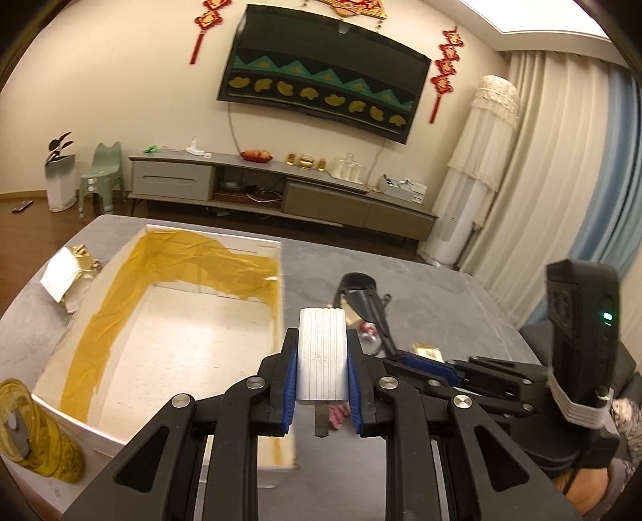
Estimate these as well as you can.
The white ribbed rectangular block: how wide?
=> I'd put it at 20mm.
